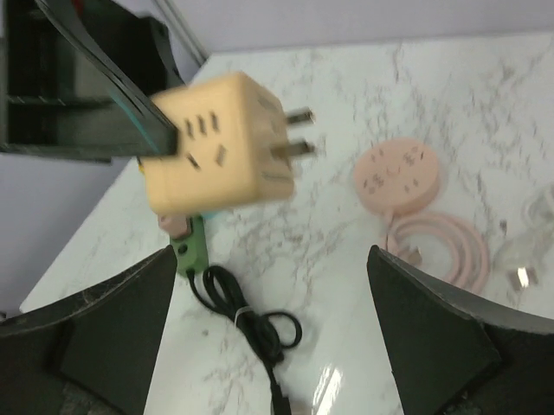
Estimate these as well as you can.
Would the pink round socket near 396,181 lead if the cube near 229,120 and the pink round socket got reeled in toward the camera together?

No

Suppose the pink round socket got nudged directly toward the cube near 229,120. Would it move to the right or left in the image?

Left

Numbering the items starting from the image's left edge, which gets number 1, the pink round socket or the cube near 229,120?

The cube

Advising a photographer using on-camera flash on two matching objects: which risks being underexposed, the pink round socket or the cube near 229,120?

The pink round socket

